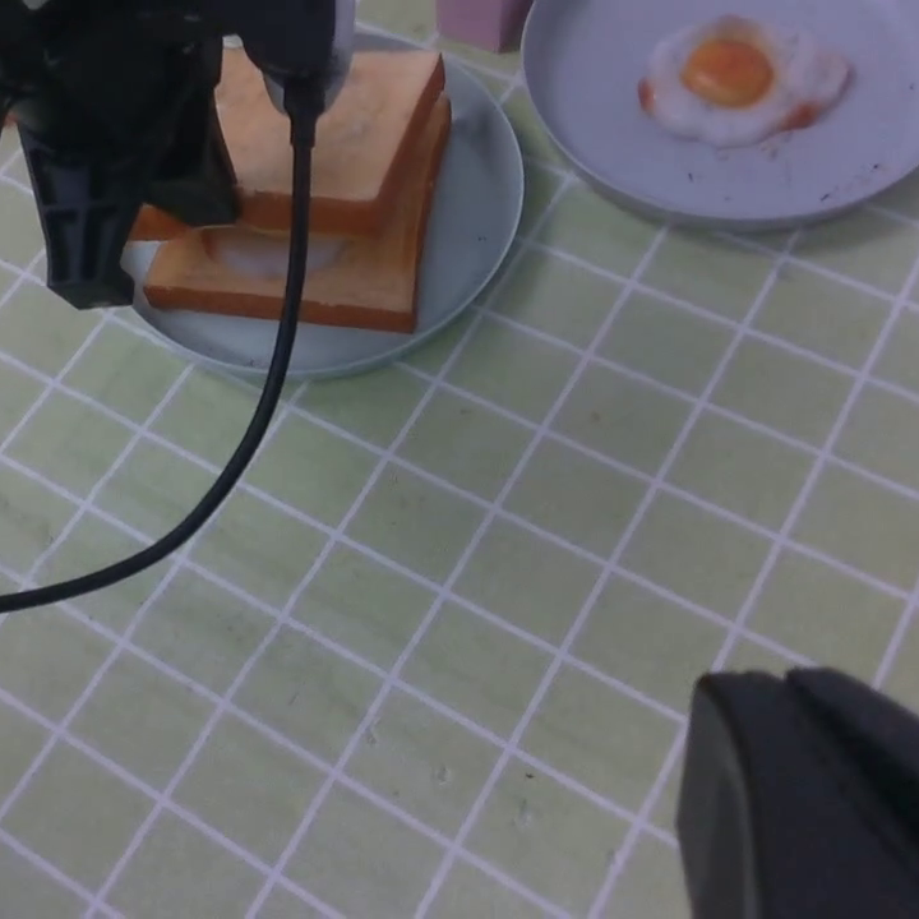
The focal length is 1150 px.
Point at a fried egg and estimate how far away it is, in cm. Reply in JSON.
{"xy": [742, 84], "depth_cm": 51.2}
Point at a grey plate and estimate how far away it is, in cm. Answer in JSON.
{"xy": [788, 183], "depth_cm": 49.4}
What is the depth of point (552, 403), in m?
0.465
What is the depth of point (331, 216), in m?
0.472
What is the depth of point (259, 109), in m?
0.496
